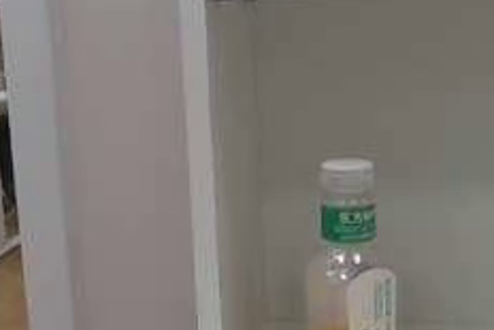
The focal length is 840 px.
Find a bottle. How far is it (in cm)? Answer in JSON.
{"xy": [352, 294], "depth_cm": 60.8}
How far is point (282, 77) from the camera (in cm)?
82.0
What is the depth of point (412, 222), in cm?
83.0
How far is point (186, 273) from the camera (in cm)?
88.7
